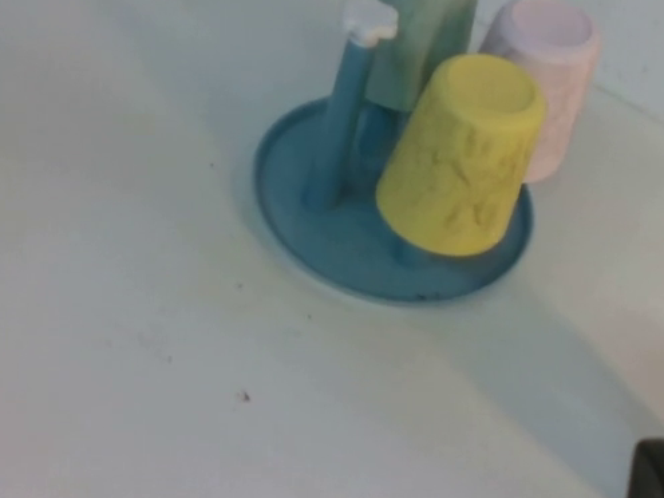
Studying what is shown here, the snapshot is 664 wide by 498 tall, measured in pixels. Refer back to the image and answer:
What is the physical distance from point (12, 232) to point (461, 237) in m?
0.254

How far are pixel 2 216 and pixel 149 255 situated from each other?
0.283 ft

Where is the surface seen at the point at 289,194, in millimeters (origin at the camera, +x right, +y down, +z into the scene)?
(-27, -34, 516)

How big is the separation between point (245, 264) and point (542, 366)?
18.5cm

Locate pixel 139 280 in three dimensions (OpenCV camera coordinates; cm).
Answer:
(-10.8, 1.8, 46.5)

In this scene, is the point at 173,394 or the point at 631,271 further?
the point at 631,271

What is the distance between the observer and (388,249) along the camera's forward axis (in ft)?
1.640

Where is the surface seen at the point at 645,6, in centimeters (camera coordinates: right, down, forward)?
(22.7, -17.6, 59.1)

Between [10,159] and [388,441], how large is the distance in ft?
0.940

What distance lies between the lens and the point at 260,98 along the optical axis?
0.580 metres

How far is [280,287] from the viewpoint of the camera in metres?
0.476

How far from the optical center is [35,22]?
0.594 metres

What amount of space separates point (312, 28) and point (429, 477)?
37.2 centimetres

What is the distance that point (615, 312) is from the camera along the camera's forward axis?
50.1 centimetres

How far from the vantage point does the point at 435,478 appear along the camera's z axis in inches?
16.26

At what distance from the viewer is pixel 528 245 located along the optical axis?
1.709 ft

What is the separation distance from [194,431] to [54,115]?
0.244 m

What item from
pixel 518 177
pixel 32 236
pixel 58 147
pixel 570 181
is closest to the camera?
pixel 518 177

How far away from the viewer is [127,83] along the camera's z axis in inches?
22.39

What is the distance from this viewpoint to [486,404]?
44.5 cm

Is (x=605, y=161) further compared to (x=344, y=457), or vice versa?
(x=605, y=161)

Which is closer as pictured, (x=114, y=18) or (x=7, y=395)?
(x=7, y=395)

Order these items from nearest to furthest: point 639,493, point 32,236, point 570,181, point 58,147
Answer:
point 639,493 < point 32,236 < point 58,147 < point 570,181
